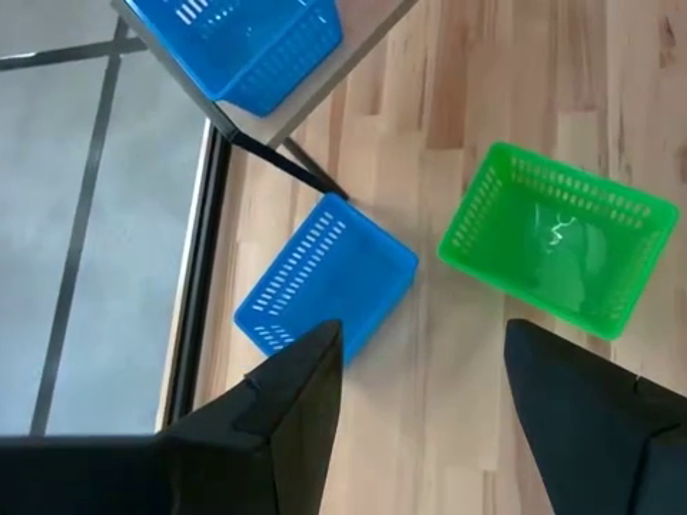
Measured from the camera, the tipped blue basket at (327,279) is 0.475 metres away.
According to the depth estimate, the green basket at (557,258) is 0.393 metres from the camera.
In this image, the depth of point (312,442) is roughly 0.077 metres.
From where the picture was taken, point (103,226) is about 1.840 metres away.
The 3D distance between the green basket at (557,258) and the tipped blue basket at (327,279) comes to 0.222 metres.
